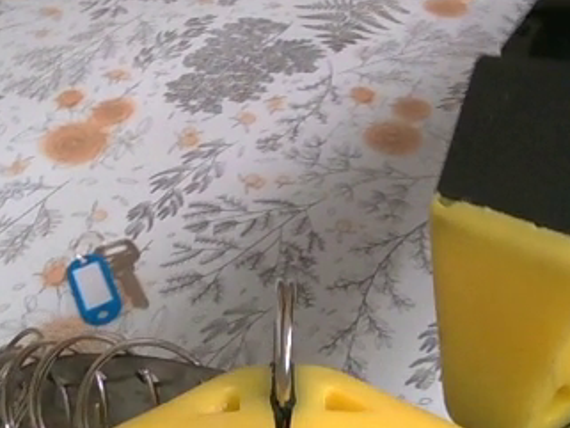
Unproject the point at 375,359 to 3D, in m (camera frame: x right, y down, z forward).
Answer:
(0.045, 0.072, 0.353)

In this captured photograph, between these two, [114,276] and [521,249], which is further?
[114,276]

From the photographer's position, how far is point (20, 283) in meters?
0.381

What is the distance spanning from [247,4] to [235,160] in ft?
0.754

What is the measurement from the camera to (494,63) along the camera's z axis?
12.7 centimetres

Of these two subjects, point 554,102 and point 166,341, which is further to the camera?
point 166,341

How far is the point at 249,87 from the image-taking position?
0.528 meters

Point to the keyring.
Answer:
(281, 340)

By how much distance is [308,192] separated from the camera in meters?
0.442

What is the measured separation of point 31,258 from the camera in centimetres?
39.4

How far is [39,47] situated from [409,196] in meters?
0.336

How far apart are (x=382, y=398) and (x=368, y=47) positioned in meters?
0.525

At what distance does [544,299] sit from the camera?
0.100 metres

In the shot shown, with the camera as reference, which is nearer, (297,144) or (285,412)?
(285,412)

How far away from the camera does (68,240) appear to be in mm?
406

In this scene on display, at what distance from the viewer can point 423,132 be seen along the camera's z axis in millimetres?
492

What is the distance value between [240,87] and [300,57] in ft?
0.216

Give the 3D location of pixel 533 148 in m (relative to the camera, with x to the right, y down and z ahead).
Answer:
(0.039, -0.011, 0.110)
